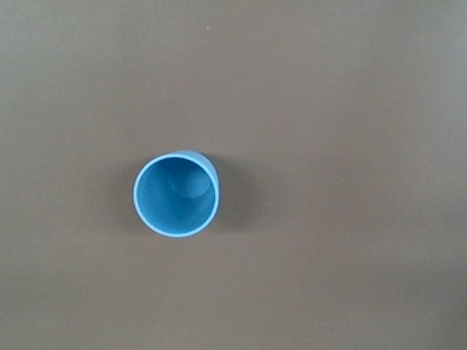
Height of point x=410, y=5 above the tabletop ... 0.0 centimeters.
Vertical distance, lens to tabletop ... 56.2 centimeters.
